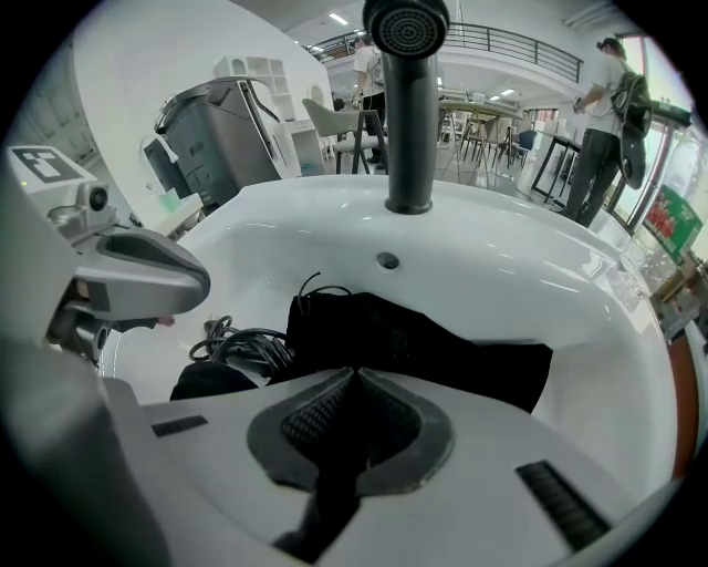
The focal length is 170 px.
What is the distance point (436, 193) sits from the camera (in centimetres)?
15.7

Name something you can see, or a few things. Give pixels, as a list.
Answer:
- bag (422, 338)

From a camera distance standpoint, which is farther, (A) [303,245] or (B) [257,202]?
(B) [257,202]

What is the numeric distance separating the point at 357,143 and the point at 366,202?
0.966 m

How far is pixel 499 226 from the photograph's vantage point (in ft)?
0.392

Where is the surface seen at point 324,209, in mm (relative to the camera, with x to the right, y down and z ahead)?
(-35, -82, 170)

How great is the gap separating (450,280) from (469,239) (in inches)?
1.43

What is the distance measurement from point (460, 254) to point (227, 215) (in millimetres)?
327

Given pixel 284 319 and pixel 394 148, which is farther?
pixel 284 319

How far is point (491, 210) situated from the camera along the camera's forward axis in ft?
0.436

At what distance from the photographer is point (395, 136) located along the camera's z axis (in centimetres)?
9.9

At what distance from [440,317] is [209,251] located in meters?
0.312

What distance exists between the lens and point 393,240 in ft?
0.434

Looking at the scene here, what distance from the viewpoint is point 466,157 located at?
1815 millimetres

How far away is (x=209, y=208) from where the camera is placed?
0.791 meters

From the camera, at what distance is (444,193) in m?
0.155

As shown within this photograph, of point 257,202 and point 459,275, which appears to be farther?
point 257,202

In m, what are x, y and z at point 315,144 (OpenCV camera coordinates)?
(-0.634, -2.168, 2.069)
